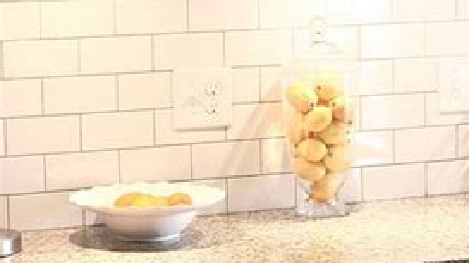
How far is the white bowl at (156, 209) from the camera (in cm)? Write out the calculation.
Endpoints: (70, 200), (224, 200)
Physical span: about 30.7 cm
Span in the image = 224 - 70 = 154 px
Focal length: about 1560 px
Distance = focal length * physical span / span in the image = 1560 * 30.7 / 154 = 311.0 cm
